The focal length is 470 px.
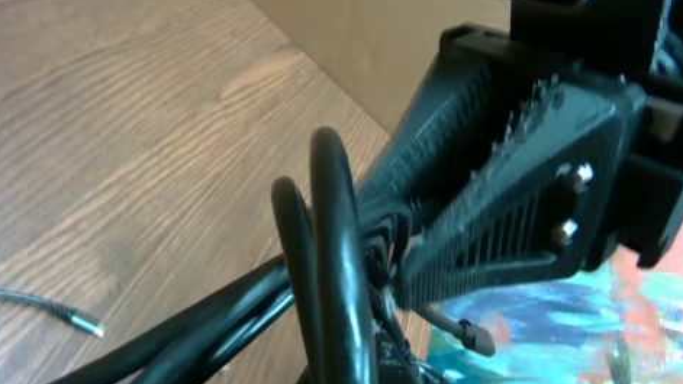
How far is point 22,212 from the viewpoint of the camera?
402mm

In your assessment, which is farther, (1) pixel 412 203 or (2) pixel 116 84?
(2) pixel 116 84

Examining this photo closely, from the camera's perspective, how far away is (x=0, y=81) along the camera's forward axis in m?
0.450

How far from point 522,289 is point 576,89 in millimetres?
967

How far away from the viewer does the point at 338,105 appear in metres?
0.819

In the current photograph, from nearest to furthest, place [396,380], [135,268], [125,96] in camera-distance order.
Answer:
[396,380]
[135,268]
[125,96]

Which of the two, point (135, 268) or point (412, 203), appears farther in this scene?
point (135, 268)

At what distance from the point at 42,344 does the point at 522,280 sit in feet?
1.192

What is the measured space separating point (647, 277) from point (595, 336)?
0.654 feet

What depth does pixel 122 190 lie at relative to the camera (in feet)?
1.547

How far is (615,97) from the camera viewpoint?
128 mm

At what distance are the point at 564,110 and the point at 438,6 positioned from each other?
65.7 centimetres

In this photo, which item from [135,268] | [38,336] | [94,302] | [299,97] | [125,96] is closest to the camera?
[38,336]

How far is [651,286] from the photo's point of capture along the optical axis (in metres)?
0.904

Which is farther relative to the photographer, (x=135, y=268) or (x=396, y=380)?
(x=135, y=268)

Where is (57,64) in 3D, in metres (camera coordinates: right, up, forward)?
(-0.295, 0.133, 0.500)

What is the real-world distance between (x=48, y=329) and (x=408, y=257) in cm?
35.3

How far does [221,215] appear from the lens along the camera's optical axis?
0.531 m

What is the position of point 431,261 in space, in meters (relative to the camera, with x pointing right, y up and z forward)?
(0.024, -0.019, 0.127)

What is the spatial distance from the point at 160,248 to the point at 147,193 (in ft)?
0.202

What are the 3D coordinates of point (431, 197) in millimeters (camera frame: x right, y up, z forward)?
(29, -2, 152)

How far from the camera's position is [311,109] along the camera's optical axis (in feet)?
2.476

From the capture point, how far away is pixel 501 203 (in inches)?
5.07
